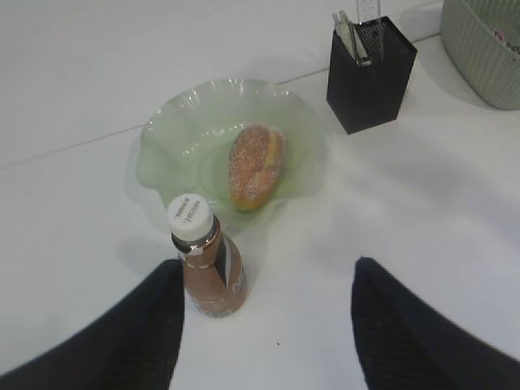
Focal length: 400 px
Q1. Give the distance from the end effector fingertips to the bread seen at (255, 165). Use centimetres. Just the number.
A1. 31

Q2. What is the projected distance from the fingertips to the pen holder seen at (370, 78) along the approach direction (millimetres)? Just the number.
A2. 366

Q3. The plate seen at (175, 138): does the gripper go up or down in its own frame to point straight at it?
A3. down

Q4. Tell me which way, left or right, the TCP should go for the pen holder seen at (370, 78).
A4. right

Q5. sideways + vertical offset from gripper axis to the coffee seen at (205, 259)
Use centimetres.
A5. 5 left and 9 down

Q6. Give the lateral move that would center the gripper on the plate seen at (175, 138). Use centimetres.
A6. 11 left

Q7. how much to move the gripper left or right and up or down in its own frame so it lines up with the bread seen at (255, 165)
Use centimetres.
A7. 1 left and 7 down

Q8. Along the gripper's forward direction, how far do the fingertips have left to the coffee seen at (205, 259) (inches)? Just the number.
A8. 6

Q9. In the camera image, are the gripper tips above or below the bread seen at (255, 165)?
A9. below

